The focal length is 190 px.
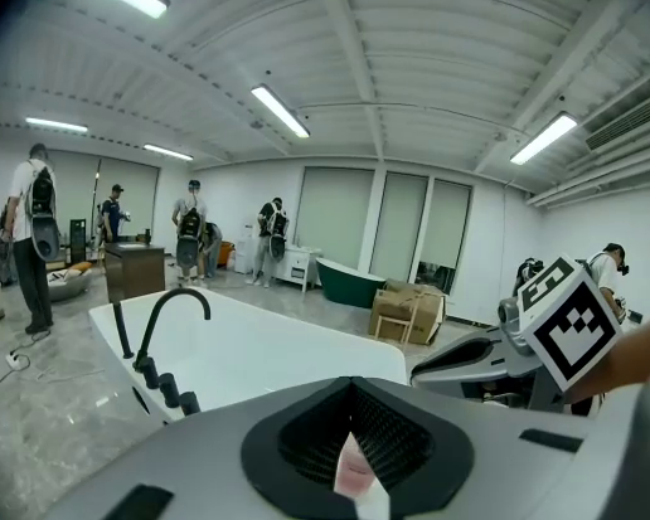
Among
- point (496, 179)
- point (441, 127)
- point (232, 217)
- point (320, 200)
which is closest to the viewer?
point (441, 127)

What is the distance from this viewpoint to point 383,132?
2.85 m

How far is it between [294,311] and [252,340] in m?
1.65

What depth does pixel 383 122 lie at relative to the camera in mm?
2570

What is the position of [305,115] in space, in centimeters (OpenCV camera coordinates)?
(-35.7, -232.8, 274.2)

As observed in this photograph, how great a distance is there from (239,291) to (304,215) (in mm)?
2106

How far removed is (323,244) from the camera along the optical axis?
162.00 inches

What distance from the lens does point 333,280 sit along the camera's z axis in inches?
128.70

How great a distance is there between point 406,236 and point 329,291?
1.83 m

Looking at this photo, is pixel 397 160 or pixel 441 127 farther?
pixel 397 160

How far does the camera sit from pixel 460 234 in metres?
3.11

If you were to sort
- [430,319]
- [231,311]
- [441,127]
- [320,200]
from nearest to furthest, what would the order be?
[231,311]
[430,319]
[441,127]
[320,200]

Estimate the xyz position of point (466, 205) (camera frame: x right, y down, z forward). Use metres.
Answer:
(2.660, -1.112, 3.043)

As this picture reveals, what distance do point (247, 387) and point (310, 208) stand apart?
371.6 cm

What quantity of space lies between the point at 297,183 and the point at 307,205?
57.1 centimetres

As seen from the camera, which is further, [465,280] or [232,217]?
[232,217]

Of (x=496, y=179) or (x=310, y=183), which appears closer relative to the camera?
(x=496, y=179)

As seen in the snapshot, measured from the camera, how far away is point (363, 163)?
365.5cm

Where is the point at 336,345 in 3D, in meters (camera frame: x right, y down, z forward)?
(0.056, 0.443, 0.922)

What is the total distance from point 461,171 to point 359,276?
9.298ft

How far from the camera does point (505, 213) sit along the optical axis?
2698 millimetres

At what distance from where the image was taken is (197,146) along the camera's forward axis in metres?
3.81

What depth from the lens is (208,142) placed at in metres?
3.94
